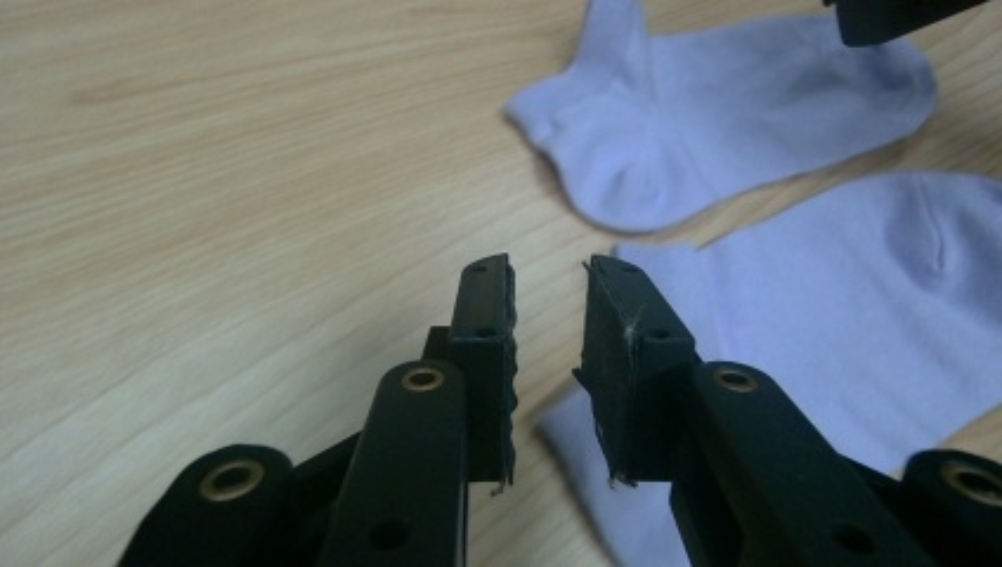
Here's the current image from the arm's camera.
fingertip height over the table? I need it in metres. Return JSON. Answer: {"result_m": 0.030}
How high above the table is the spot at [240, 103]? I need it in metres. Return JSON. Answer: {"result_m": 0.000}
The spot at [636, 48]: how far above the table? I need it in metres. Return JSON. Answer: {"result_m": 0.016}
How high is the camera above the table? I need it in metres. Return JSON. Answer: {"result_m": 0.130}
